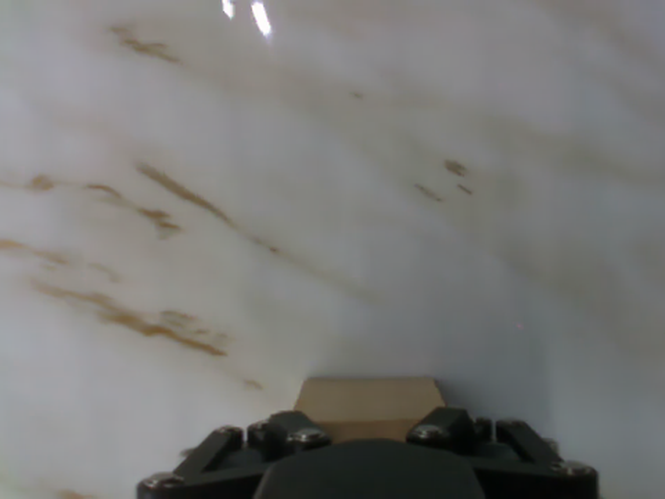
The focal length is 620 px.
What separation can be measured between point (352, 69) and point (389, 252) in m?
0.084

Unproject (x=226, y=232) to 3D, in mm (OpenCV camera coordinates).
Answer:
(-48, -8, 287)

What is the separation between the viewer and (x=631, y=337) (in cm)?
28.1

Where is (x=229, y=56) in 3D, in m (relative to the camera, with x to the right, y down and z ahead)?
(-0.046, -0.086, 0.283)

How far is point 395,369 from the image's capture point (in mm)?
286

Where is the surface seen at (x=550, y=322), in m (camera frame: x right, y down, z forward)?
(0.101, 0.034, 0.283)

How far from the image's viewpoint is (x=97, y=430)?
11.55 inches

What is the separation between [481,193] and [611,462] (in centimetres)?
13.9

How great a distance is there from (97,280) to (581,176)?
0.735 ft

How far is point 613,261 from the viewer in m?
0.280

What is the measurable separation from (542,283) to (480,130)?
0.248 feet

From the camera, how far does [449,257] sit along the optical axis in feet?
0.930

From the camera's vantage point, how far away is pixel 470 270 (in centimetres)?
28.3

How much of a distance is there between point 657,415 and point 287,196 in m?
0.199

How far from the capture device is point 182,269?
289mm

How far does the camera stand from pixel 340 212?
285 millimetres

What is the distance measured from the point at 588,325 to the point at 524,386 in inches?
1.60

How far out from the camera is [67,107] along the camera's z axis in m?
0.287
